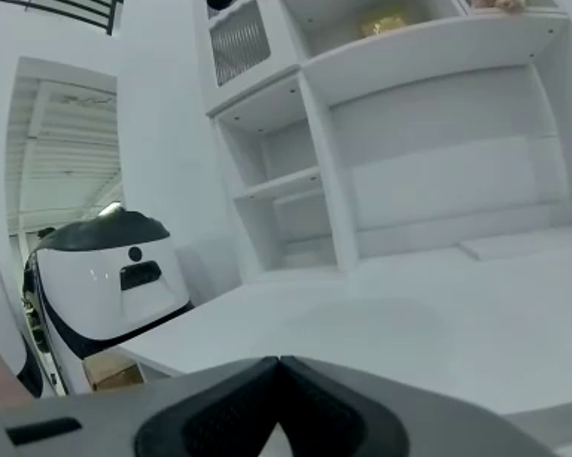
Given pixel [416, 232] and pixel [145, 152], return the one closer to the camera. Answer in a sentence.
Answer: Pixel [416, 232] is nearer.
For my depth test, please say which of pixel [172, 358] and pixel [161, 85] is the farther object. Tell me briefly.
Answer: Looks like pixel [161, 85].
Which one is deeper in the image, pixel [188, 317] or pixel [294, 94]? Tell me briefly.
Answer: Farther: pixel [294, 94]
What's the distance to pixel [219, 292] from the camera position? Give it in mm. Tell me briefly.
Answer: Depth: 977 mm.
